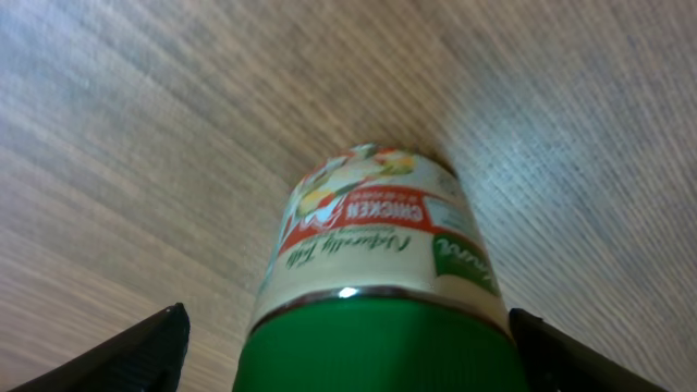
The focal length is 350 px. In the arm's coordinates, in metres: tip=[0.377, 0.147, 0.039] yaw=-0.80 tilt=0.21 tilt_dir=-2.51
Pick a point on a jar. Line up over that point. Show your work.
Jar: at (376, 250)
Going straight down, the gripper lands at: (350, 203)
Offset right in the image ≈ 0.007 m
Offset up in the image ≈ 0.029 m (measured parallel to the ground, though from here the point appears below the landing spot)
Image right, in the arm's axes = (cos(yaw), sin(yaw)) = (cos(-0.80), sin(-0.80)) = (0.697, -0.717)
Image up, in the arm's axes = (-sin(yaw), cos(yaw)) = (0.717, 0.697)
Move = offset right × image right + offset up × image up = 0.007 × (0.697, -0.717) + 0.029 × (0.717, 0.697) = (0.026, 0.015) m
Target = tip + move = (0.377, 0.147) + (0.026, 0.015) = (0.403, 0.162) m
Distance to move = √(0.026² + 0.015²) = 0.030 m
Lined up before moving (within 0.02 m)? 0.030 ≥ 0.02, so no
